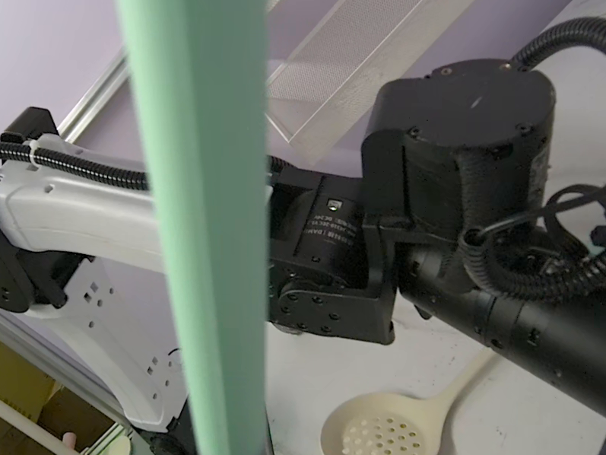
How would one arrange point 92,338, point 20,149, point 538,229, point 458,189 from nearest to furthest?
1. point 458,189
2. point 538,229
3. point 20,149
4. point 92,338

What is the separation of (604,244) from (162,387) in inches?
16.02

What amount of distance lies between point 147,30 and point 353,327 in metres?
0.245

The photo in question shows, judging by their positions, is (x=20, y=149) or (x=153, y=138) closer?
(x=153, y=138)

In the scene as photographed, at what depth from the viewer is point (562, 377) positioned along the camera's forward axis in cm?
22.3

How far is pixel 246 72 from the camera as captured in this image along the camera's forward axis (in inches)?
1.49

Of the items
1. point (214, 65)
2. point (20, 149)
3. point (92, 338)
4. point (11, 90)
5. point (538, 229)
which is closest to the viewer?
point (214, 65)

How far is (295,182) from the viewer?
293 mm

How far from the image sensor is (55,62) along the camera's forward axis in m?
0.688

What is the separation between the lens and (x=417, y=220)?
230 mm

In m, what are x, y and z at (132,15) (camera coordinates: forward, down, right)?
(0.034, -0.014, -0.012)

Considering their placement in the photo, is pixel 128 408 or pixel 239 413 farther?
pixel 128 408

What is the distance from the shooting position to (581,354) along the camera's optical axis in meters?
0.214

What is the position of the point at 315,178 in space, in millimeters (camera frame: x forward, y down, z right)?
(296, -26, 6)

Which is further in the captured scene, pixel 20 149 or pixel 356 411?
pixel 356 411

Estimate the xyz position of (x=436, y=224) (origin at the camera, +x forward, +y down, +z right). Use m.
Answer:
(0.225, -0.001, 0.054)

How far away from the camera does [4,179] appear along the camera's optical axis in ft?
1.015

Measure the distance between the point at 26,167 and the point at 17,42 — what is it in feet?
1.512

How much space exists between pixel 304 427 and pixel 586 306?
428mm

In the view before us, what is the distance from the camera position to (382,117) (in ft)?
0.699

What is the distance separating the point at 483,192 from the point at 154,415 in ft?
1.334

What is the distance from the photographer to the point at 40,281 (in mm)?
364

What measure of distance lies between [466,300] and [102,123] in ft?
2.049
